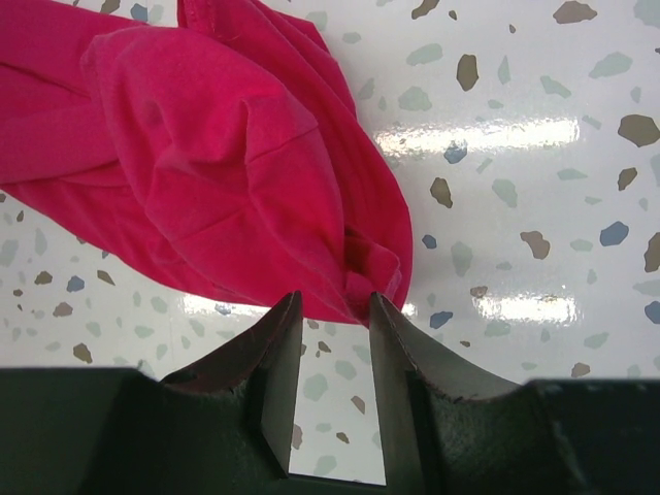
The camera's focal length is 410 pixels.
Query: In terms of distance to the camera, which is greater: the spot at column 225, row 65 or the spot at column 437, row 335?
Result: The spot at column 437, row 335 is the farther one.
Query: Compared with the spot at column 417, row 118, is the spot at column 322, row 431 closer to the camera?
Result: no
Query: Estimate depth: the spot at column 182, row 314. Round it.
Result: 12 inches.
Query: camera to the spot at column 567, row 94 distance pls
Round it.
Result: It's about 9 inches away.
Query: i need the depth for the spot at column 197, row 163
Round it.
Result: Approximately 8 inches.
